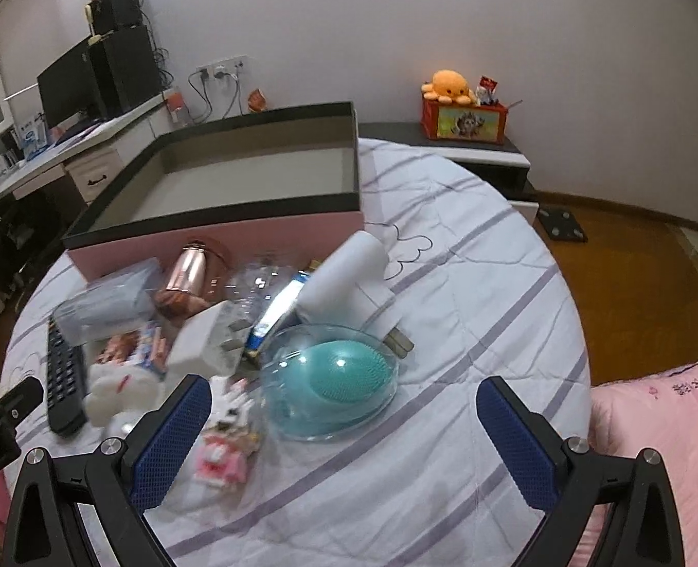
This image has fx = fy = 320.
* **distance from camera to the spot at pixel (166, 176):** 14.8 in
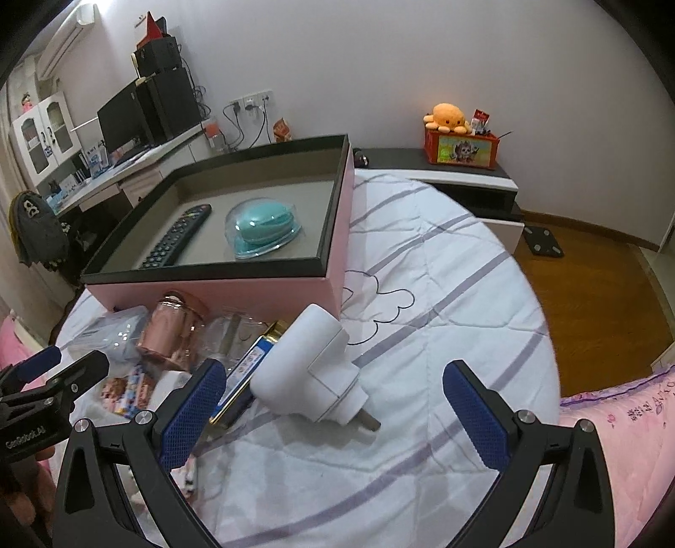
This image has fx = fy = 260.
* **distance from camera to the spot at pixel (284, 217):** 8.9 in
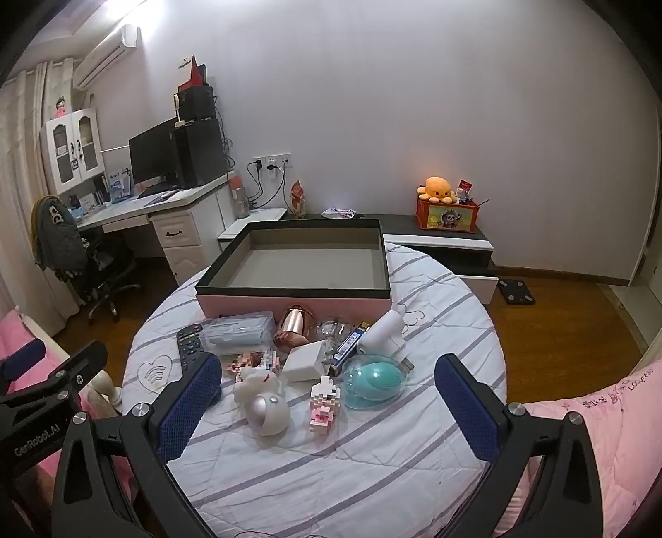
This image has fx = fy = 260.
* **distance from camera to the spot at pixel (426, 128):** 45.3 in
